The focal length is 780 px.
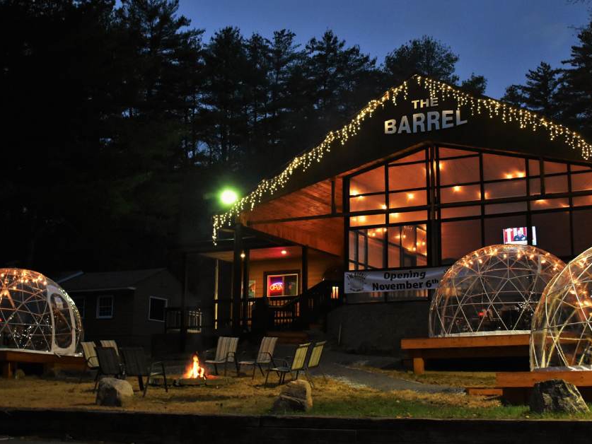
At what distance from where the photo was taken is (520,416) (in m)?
8.44

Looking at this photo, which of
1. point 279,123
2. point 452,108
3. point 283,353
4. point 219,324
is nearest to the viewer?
point 283,353

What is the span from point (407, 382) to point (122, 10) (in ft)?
111

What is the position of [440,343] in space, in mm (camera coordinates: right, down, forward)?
(2785, 2343, 15005)

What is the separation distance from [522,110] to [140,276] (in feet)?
54.7

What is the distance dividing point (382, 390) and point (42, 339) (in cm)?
857

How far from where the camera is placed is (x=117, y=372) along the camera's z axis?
12939 mm

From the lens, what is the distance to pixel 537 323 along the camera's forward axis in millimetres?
11095

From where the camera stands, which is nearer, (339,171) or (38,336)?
(38,336)

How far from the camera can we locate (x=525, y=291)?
1641 cm

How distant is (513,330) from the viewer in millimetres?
15768

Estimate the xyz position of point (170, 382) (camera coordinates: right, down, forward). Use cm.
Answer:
(-225, 286, 1404)

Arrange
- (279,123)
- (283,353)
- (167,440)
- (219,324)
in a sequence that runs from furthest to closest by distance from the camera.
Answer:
(279,123), (219,324), (283,353), (167,440)

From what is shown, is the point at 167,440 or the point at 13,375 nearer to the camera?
the point at 167,440

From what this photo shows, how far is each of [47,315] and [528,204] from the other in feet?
42.3

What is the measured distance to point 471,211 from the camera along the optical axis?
2250cm

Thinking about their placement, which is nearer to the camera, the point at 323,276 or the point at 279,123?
the point at 323,276

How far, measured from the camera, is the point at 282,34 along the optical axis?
50.2m

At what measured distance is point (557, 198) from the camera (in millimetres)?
20176

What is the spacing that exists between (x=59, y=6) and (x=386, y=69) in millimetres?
28680

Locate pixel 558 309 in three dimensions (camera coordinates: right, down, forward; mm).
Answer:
(3611, 1202, 10725)

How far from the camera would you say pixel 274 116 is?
1832 inches

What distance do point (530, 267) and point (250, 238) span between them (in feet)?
39.0
